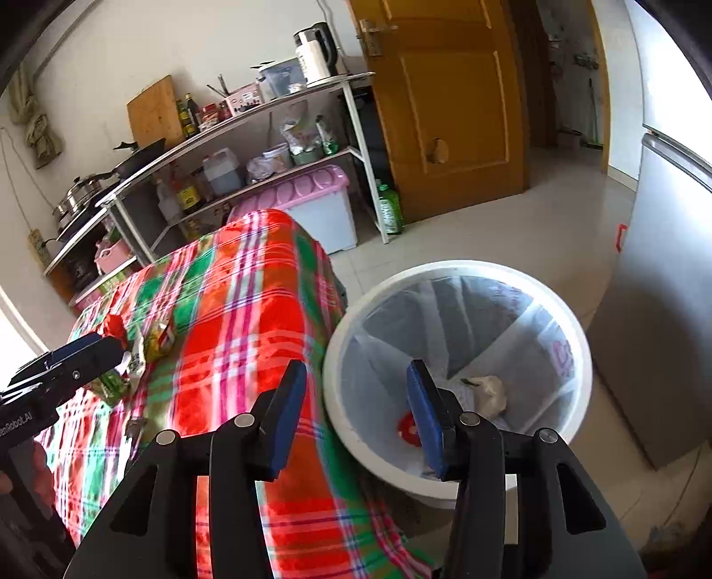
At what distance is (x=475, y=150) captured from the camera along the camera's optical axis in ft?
3.470

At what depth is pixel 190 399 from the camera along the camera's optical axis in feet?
0.604

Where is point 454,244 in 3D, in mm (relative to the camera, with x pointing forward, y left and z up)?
(1071, -418, 230)

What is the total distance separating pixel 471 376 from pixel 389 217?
2.994ft

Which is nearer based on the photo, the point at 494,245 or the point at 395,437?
the point at 395,437

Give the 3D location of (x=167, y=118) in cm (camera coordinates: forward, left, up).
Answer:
(85.5, 88.4, 86.0)

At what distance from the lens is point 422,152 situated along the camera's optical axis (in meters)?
1.034

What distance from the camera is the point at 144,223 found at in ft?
3.011

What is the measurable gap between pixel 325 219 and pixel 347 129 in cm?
48.6

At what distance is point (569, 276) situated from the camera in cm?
78.5

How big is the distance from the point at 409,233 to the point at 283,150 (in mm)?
692

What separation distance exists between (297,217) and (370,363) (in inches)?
34.25

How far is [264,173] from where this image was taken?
43.29 inches

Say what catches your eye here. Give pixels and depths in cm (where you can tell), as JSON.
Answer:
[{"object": "steel fridge", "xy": [668, 290]}, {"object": "white trash bin", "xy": [459, 272], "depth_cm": 28.9}]

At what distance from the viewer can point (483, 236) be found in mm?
1066

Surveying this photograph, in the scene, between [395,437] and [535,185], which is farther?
[535,185]

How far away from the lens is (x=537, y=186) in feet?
4.237

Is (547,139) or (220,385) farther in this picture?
(547,139)
